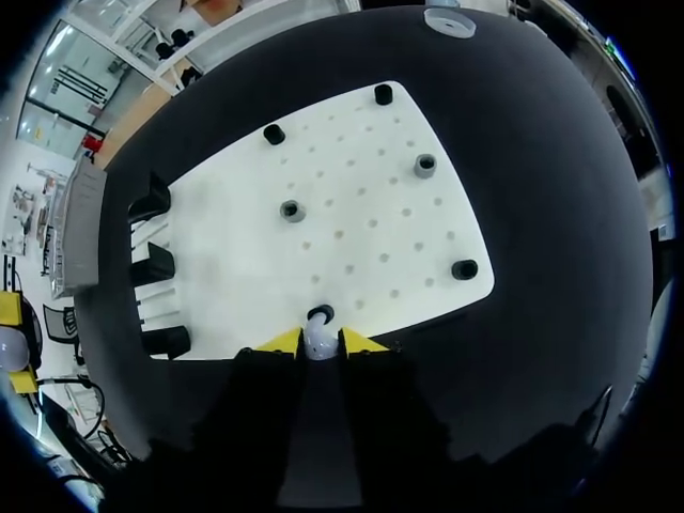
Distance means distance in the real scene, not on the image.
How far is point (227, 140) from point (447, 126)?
175 millimetres
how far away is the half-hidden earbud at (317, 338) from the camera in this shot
98 millimetres
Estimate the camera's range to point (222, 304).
140 millimetres
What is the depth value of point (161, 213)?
161 millimetres
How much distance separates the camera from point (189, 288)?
149 millimetres
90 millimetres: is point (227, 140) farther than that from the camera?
Yes
